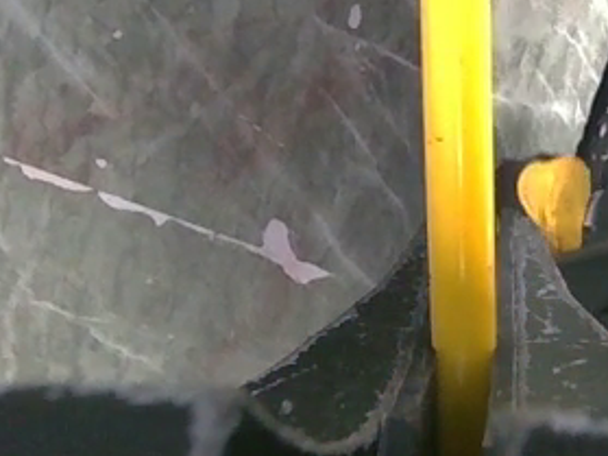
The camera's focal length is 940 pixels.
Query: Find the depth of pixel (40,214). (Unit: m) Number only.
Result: 0.280
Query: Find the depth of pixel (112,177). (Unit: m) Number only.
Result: 0.289
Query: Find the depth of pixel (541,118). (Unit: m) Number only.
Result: 0.385
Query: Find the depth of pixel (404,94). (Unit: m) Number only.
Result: 0.341
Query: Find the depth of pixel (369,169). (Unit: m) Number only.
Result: 0.340
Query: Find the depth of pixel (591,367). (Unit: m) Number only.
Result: 0.084
